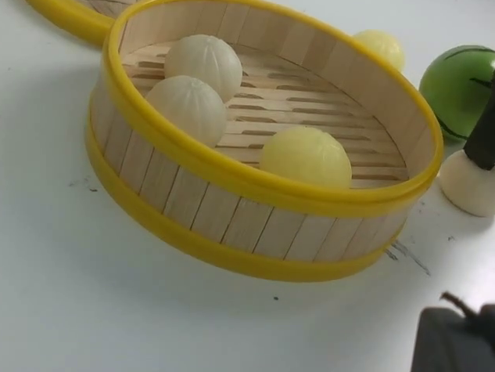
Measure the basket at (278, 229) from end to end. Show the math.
Real size ≈ 19.0 cm
Opposite edges: (100, 72), (411, 205)
Size in the image = √((411 - 100)² + (205 - 72)²) = 338 px
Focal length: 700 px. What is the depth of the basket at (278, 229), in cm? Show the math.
Distance = focal length × real size / size in the image = 700 × 19.0 / 338 = 39.3 cm
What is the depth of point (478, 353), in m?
0.099
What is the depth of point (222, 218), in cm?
37.5
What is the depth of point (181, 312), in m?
0.361
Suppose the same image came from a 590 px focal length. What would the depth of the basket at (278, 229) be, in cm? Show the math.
Distance = focal length × real size / size in the image = 590 × 19.0 / 338 = 33.2 cm
